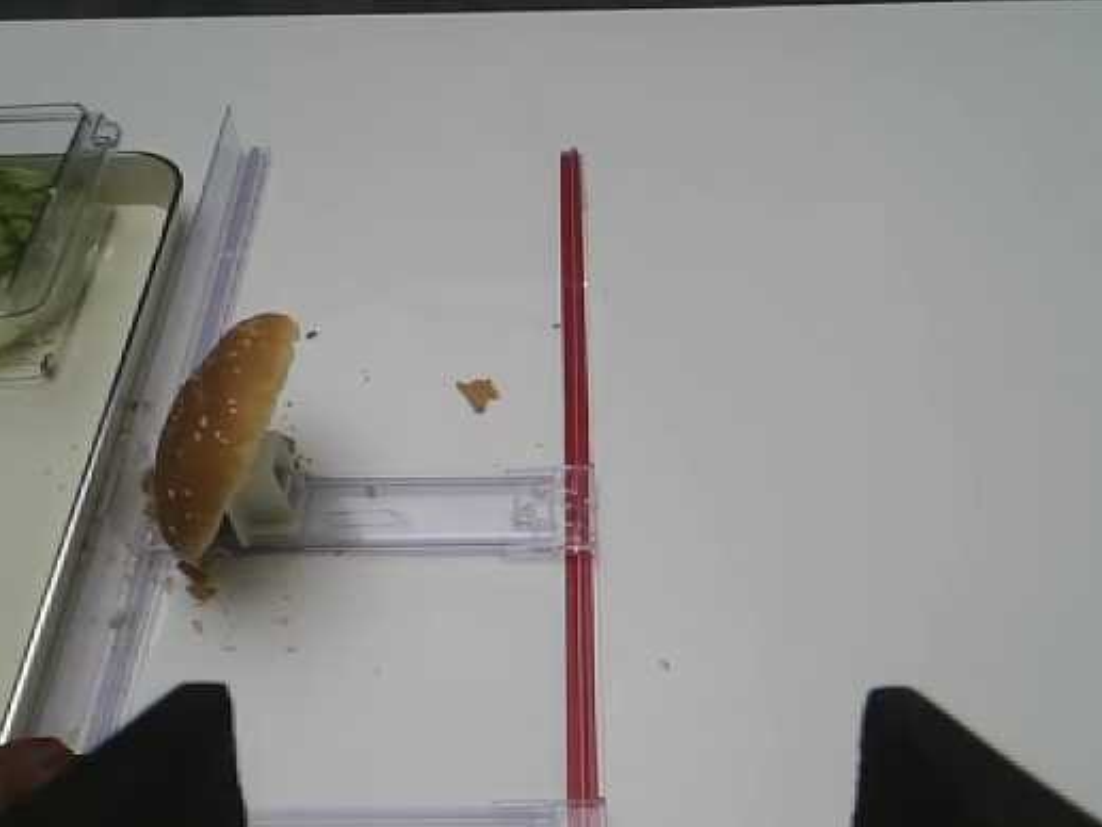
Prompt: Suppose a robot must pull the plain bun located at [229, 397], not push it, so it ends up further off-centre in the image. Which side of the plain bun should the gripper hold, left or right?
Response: left

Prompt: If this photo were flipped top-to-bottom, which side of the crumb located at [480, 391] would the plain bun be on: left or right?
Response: left

